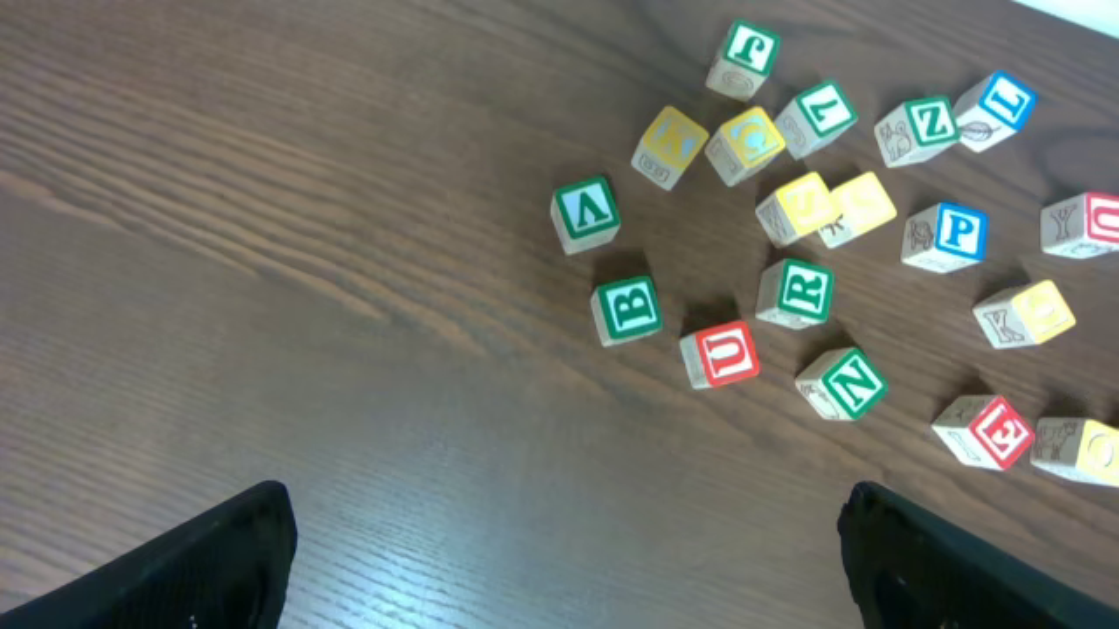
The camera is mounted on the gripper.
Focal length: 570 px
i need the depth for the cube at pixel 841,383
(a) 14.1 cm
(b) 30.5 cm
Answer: (b) 30.5 cm
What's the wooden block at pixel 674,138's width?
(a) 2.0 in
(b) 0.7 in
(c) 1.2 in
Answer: (c) 1.2 in
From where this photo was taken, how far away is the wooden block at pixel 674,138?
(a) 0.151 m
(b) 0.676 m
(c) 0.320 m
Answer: (c) 0.320 m
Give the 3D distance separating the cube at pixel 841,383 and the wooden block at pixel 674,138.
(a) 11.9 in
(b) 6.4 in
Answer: (b) 6.4 in
